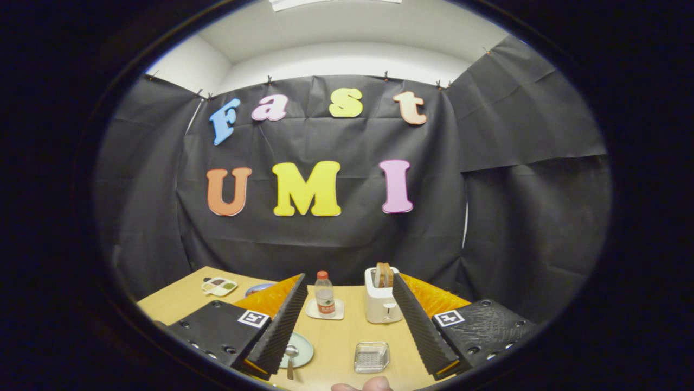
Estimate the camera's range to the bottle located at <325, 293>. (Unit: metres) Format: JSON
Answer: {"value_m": 0.435}
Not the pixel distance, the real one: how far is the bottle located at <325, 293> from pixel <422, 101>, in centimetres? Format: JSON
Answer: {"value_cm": 123.0}
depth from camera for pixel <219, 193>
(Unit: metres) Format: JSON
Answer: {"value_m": 0.803}
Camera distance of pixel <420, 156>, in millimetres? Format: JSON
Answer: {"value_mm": 862}
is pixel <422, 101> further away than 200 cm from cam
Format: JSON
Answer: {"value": false}
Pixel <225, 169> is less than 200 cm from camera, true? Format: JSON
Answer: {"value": true}
